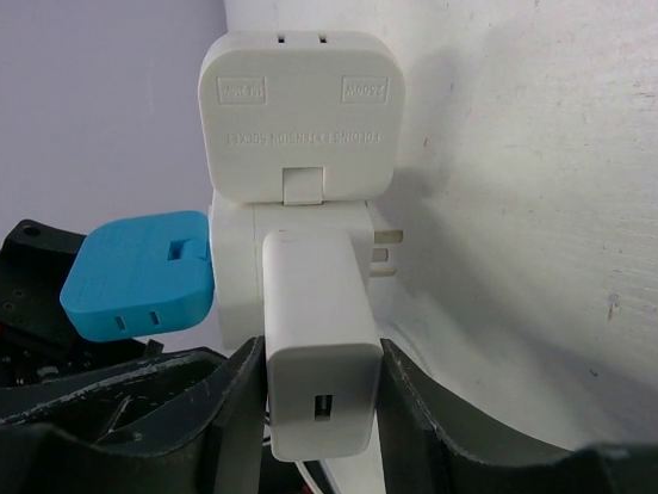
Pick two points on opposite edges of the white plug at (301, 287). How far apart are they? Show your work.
Actual size: about 13.0 cm
Edge pixels: (301, 32), (301, 459)
Apparent size = 459 - 32 = 427 px
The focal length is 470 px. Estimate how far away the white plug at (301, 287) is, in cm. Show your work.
Distance = focal length * actual size / apparent size = 470 * 13.0 / 427 = 14.3 cm
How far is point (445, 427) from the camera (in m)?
0.08
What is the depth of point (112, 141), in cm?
66.3
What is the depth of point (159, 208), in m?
0.70
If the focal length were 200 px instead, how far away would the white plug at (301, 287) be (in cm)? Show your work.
Distance = focal length * actual size / apparent size = 200 * 13.0 / 427 = 6.1 cm
